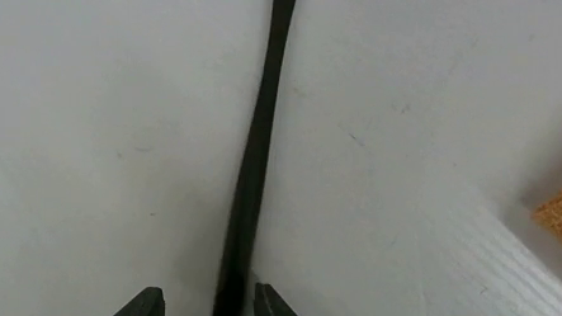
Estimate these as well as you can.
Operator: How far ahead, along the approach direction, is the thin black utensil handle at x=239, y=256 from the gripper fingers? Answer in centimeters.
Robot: 1.1 centimeters
